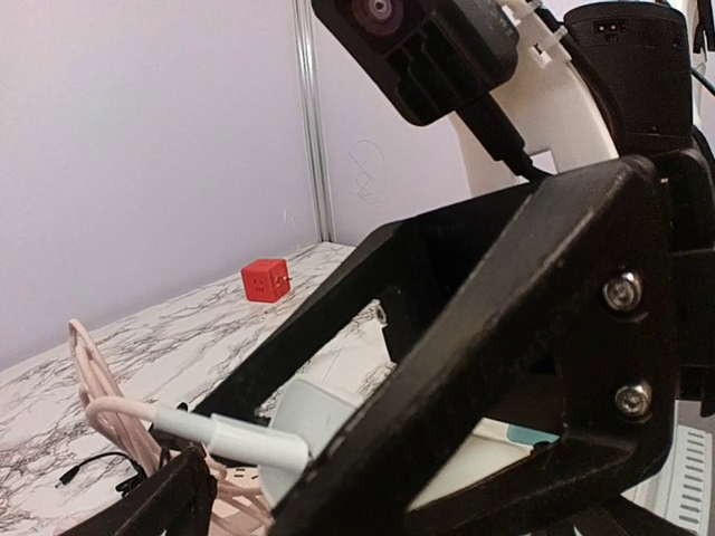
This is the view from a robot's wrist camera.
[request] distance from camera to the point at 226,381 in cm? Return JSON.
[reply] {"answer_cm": 7.8}
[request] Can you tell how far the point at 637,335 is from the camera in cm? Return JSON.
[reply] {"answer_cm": 5.2}
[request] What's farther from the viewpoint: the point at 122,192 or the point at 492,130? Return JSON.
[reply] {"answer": "point at 122,192"}
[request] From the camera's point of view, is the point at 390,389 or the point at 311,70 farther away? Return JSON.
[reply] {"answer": "point at 311,70"}
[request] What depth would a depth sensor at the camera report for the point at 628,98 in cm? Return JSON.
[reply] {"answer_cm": 10.8}
